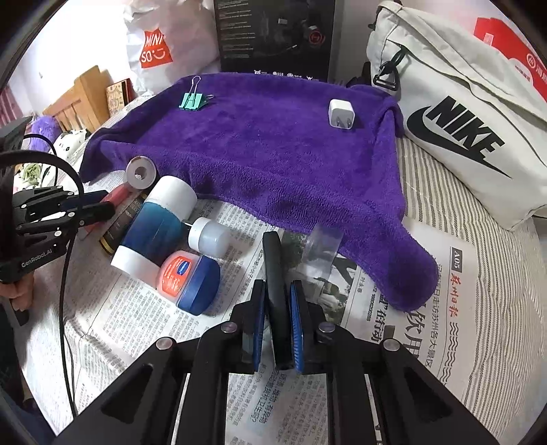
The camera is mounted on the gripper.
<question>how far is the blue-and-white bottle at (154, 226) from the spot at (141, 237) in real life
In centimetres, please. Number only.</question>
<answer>1.1</answer>
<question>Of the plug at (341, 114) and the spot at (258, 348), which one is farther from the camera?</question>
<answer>plug at (341, 114)</answer>
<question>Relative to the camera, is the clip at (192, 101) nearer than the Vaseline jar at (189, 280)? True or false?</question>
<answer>False</answer>
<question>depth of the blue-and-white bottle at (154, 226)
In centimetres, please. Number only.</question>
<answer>11.7</answer>
